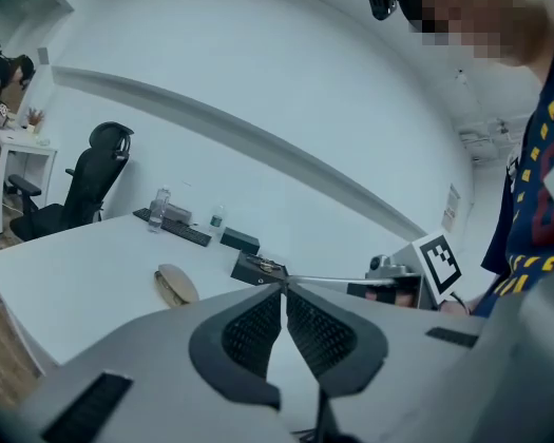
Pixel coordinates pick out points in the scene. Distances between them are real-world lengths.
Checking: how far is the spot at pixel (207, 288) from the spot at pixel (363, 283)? Approximately 52.3 cm.
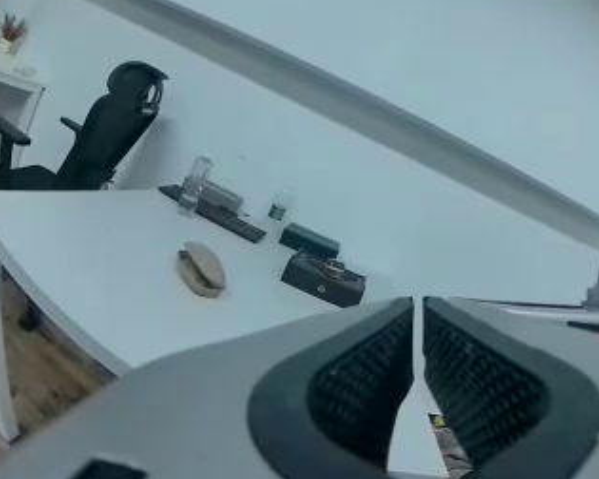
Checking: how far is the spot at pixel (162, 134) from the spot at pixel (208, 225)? Approximately 67.8 cm.
